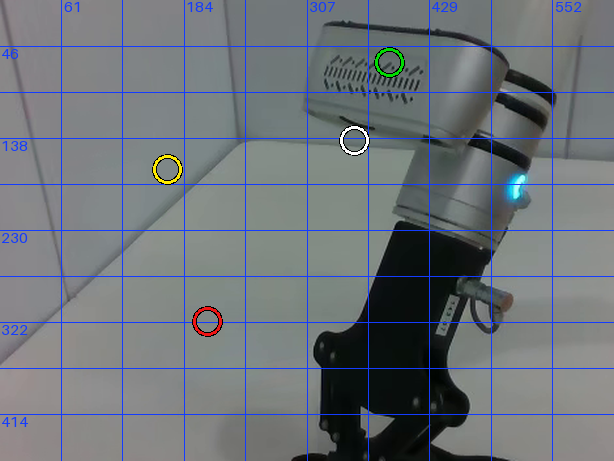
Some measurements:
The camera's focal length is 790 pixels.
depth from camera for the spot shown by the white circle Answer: 98.0 cm.
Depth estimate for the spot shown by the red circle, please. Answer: 65.0 cm.
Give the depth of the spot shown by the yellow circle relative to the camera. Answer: 83.7 cm.
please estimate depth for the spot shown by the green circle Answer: 36.9 cm.
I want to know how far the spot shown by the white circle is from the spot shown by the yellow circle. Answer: 25.4 cm.
